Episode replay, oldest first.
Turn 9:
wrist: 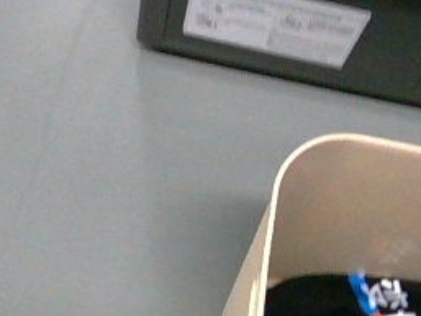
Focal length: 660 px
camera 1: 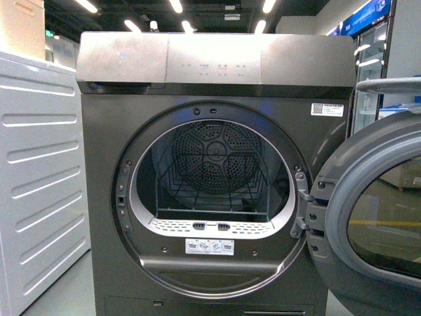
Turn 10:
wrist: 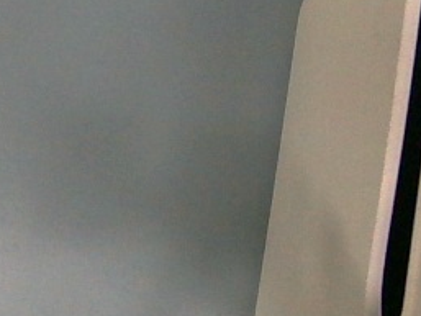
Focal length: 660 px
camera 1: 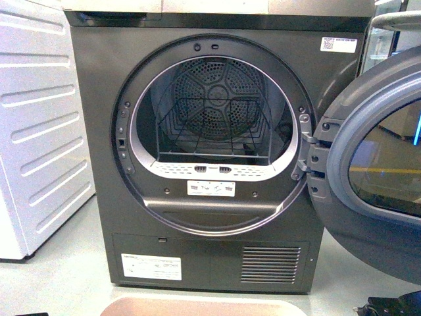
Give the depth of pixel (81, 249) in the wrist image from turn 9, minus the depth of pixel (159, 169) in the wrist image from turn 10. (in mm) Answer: 277 millimetres
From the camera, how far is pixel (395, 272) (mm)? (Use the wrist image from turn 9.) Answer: 555 millimetres
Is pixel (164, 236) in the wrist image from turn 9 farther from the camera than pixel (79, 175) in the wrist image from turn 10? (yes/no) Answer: Yes
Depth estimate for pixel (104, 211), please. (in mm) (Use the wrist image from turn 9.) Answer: 601 millimetres
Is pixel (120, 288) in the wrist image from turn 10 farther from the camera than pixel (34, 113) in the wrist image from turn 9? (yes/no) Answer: No
